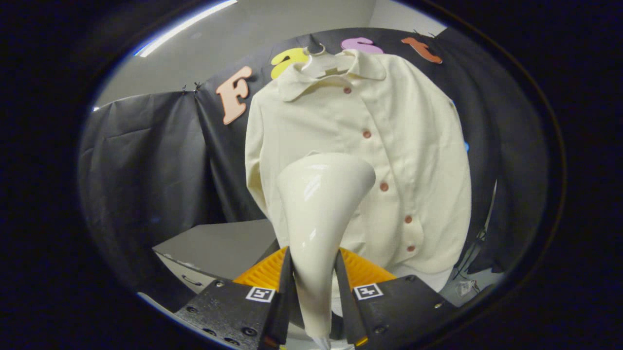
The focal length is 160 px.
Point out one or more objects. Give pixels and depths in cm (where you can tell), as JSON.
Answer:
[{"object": "glossy garment steamer", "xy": [319, 214], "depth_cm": 12.0}, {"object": "hanger", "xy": [316, 52]}, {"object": "cream buttoned shirt", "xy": [390, 161], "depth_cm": 22.1}]

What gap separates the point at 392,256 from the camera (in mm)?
223

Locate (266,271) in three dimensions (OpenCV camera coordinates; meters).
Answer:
(-0.033, 0.070, 0.089)

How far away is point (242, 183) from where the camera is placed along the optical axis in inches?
26.23

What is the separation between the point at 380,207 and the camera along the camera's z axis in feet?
0.751

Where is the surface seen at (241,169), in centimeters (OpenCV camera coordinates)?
(-32.9, -6.1, 65.5)

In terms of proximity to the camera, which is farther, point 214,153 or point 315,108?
point 214,153

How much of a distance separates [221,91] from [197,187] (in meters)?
0.596

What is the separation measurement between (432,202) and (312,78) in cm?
31.0

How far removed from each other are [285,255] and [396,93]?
0.299m

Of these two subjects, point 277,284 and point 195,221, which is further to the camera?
point 195,221

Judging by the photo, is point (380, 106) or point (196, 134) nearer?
point (380, 106)

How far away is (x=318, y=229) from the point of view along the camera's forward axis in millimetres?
117

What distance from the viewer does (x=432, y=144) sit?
19.9 cm

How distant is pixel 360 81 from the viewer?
204mm

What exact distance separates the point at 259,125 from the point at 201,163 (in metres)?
0.622

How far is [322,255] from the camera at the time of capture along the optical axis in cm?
10.9

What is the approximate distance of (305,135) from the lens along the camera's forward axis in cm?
24.1
